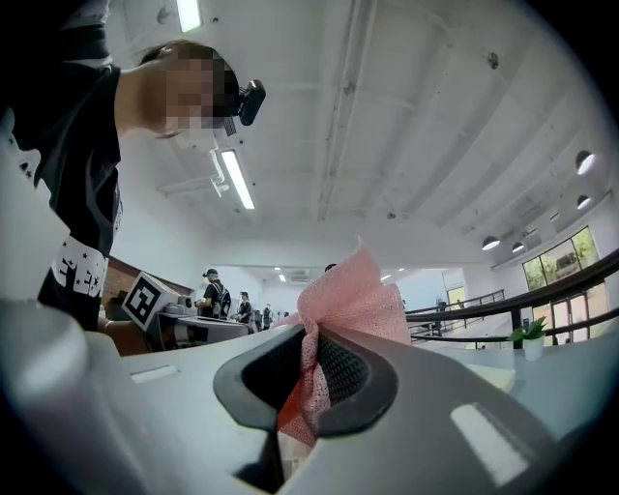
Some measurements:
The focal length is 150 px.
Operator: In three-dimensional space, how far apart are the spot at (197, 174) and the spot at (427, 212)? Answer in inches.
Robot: It comes to 236.3 in.
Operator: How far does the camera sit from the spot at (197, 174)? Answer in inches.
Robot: Roughly 86.0 in.
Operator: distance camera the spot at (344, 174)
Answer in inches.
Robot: The camera is 110.2 in from the spot at (344, 174).
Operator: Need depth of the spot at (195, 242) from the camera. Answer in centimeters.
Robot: Depth: 298.3 cm.
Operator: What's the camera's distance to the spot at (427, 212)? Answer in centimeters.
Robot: Roughly 373.2 cm.
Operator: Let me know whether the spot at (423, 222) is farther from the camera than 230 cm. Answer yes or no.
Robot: Yes
